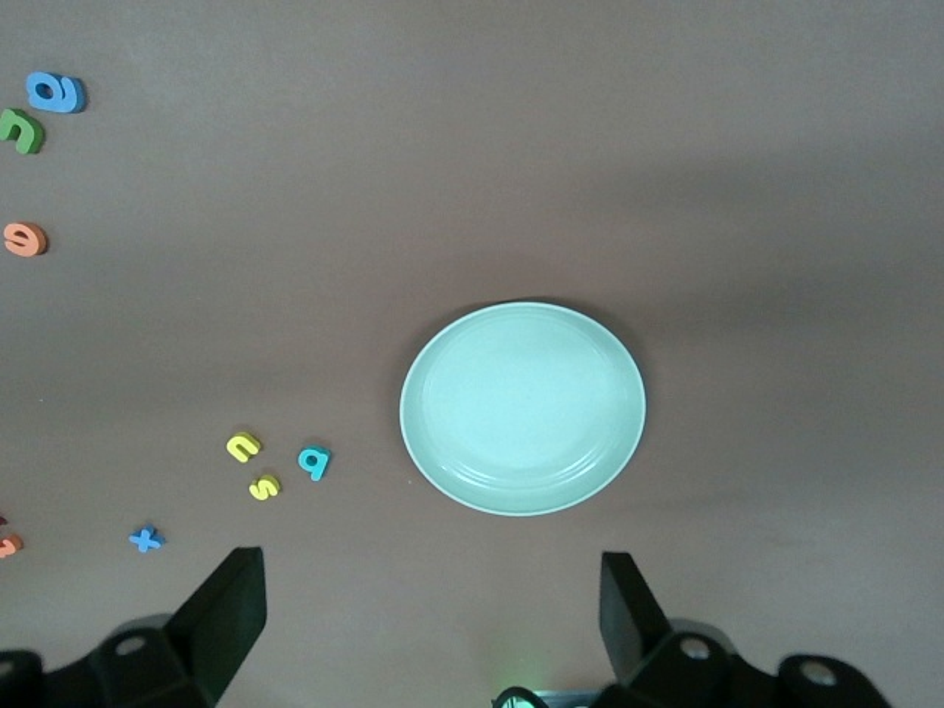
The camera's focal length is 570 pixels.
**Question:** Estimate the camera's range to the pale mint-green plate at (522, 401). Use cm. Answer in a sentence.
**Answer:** The range from the camera to the pale mint-green plate at (522, 401) is 48.0 cm.

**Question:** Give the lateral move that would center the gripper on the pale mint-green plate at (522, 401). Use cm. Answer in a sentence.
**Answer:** Measured sideways from the fingers, the position of the pale mint-green plate at (522, 401) is 5.3 cm to the right.

